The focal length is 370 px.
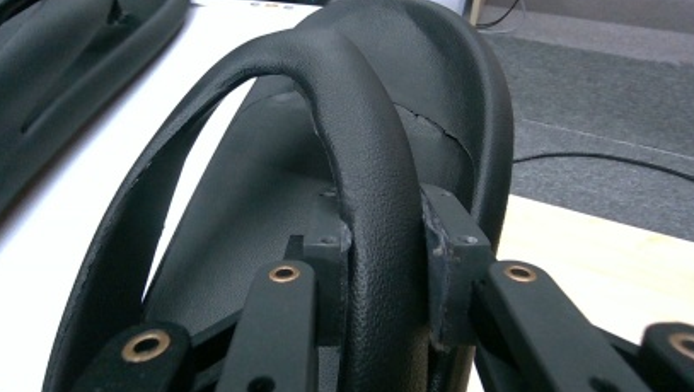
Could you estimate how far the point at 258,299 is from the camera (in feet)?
0.212

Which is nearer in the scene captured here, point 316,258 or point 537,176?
point 316,258

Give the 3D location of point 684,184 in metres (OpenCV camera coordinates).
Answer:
(0.919, -0.030, 0.994)

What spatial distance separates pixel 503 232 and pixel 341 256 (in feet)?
0.969

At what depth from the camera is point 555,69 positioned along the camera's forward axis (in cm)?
126.2

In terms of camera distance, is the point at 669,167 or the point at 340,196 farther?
the point at 669,167

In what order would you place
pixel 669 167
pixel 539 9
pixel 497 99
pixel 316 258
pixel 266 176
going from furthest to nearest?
pixel 539 9 → pixel 669 167 → pixel 266 176 → pixel 497 99 → pixel 316 258

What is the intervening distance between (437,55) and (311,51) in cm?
8.3

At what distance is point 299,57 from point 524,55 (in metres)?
1.438

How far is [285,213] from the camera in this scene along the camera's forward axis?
0.150m

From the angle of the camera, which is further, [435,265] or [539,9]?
[539,9]

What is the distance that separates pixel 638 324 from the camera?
28.1 cm

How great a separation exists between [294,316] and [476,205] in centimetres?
7.7

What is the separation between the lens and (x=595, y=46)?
128.9cm

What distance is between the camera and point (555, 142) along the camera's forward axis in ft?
3.666

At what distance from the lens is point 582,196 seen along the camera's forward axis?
1017mm

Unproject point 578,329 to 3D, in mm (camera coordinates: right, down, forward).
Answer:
(36, 21, 57)

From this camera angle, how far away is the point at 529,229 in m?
0.331

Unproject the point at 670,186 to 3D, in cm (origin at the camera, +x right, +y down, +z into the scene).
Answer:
(88.4, -2.6, 99.5)

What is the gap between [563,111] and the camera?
1170 mm

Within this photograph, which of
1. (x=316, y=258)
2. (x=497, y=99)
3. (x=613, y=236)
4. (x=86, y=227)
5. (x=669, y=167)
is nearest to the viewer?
(x=316, y=258)

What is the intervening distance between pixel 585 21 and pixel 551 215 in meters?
1.407
